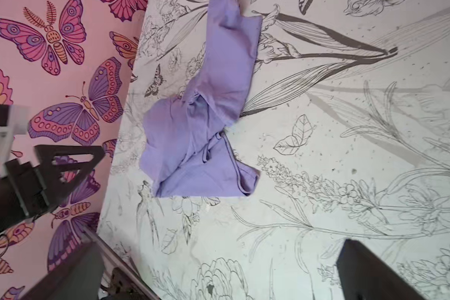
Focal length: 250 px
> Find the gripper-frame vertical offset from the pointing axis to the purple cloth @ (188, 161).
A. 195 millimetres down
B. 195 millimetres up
A.
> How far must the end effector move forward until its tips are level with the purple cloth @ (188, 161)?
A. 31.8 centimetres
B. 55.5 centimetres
A.
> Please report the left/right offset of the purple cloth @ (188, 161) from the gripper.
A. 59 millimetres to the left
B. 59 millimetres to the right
A.
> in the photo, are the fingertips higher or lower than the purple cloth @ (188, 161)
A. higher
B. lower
B.
